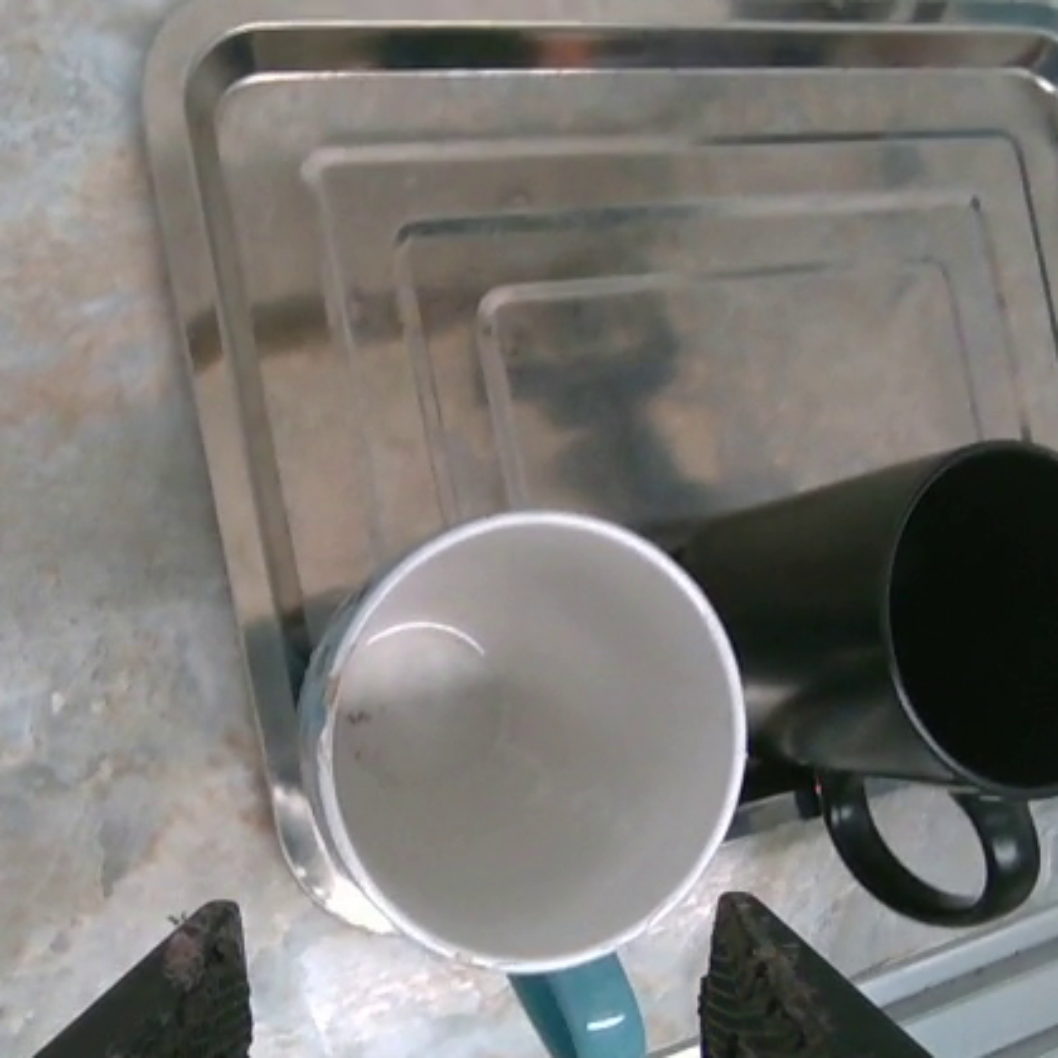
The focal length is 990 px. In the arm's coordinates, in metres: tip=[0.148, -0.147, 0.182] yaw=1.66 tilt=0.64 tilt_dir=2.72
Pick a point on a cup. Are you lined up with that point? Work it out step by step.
Cup: pixel (525, 716)
Spot straight below the gripper: (327, 835)
Error right in the image ≈ 0.068 m
Error up in the image ≈ 0.015 m
Image right, in the arm's axes = (cos(yaw), sin(yaw)) = (cos(1.66), sin(1.66)) = (-0.089, 0.996)
Image up, in the arm's axes = (-sin(yaw), cos(yaw)) = (-0.996, -0.089)
Move = error right * image right + error up * image up = 0.068 * (-0.089, 0.996) + 0.015 * (-0.996, -0.089) = (-0.021, 0.066) m
Goal = tip + move = (0.148, -0.147) + (-0.021, 0.066) = (0.127, -0.081) m
Length of the move = sqrt((-0.021)^2 + 0.066^2) = 0.069 m
Lined up (within 0.02 m)? 0.069 >= 0.02, so no
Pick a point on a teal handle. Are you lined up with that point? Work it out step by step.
Teal handle: pixel (585, 1018)
Spot straight below the gripper: (327, 835)
Error right in the image ≈ 0.054 m
Error up in the image ≈ -0.042 m
Image right, in the arm's axes = (cos(yaw), sin(yaw)) = (cos(1.66), sin(1.66)) = (-0.089, 0.996)
Image up, in the arm's axes = (-sin(yaw), cos(yaw)) = (-0.996, -0.089)
Move = error right * image right + error up * image up = 0.054 * (-0.089, 0.996) + (-0.042) * (-0.996, -0.089) = (0.037, 0.058) m
Goal = tip + move = (0.148, -0.147) + (0.037, 0.058) = (0.185, -0.089) m
Length of the move = sqrt(0.037^2 + 0.058^2) = 0.069 m
Lined up (within 0.02 m)? 0.069 >= 0.02, so no
